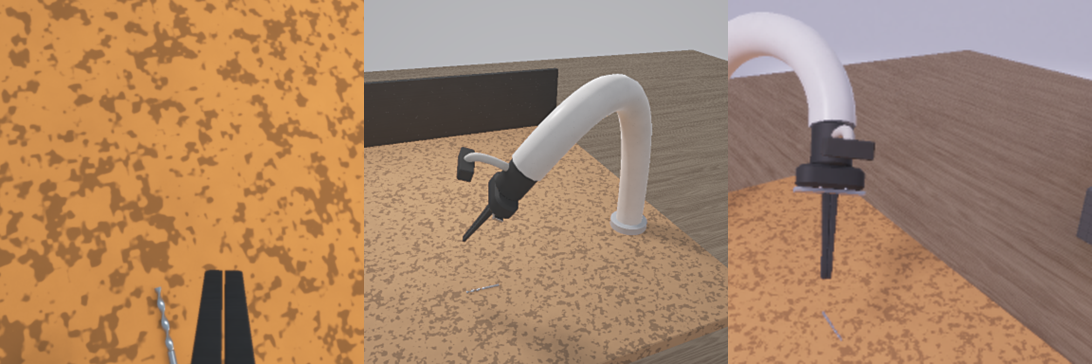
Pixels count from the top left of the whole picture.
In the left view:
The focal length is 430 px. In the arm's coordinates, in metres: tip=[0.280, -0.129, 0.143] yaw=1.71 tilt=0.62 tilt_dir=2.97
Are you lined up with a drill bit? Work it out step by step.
Drill bit: pixel (166, 329)
Spot straight below the gripper: (183, 286)
Error right in the image ≈ -0.010 m
Error up in the image ≈ -0.025 m
Image right, in the arm's axes = (cos(yaw), sin(yaw)) = (cos(1.71), sin(1.71)) = (-0.139, 0.990)
Image up, in the arm's axes = (-sin(yaw), cos(yaw)) = (-0.990, -0.139)
Move = error right · image right + error up · image up = -0.010 · (-0.139, 0.990) + (-0.025) · (-0.990, -0.139) = (0.026, -0.006) m
Target = tip + move = (0.280, -0.129) + (0.026, -0.006) = (0.306, -0.135) m
Distance to move = √(0.026² + (-0.006)²) = 0.027 m
Lined up (within 0.02 m)? 0.027 ≥ 0.02, so no
